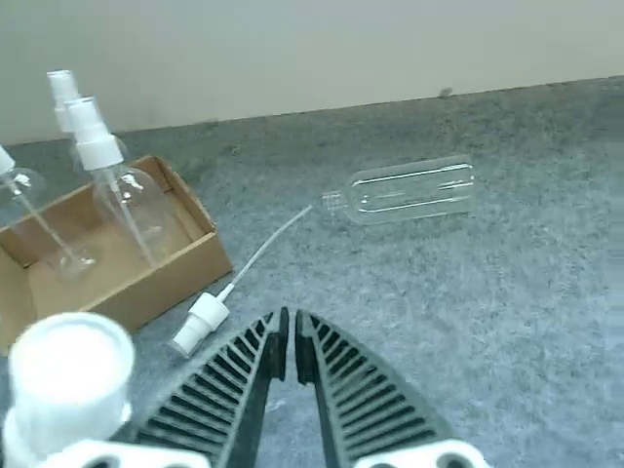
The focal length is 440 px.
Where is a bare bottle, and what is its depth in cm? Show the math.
Pixel: (409, 190)
Edges: (323, 203), (473, 182)
Size in pixels = √((473 - 323)² + (203 - 182)²) = 151 px
Real size ≈ 12.3 cm
Depth = focal length × real size / size in pixels = 440 × 12.3 / 151 = 35.8 cm
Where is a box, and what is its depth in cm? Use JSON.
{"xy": [147, 283], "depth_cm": 30.0}
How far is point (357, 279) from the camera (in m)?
0.31
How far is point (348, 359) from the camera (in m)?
0.11
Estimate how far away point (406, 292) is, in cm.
29.0
